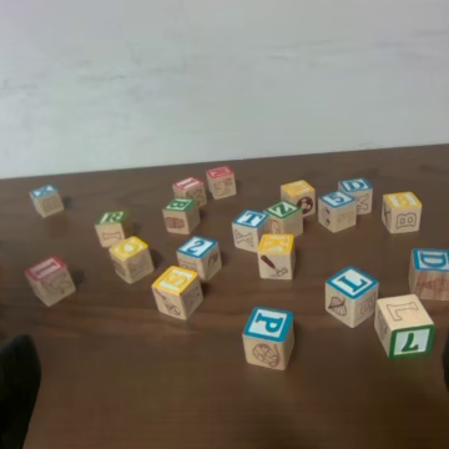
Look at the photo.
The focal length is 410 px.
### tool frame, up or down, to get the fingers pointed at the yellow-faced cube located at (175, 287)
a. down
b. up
a

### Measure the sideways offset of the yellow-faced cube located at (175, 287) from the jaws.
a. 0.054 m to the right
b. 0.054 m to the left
b

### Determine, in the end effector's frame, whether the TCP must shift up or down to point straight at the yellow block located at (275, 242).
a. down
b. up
a

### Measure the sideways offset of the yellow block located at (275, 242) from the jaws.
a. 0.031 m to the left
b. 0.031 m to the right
b

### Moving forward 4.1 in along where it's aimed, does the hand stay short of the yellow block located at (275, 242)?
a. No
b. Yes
b

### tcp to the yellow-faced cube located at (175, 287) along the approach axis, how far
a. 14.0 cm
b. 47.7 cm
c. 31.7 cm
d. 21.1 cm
d

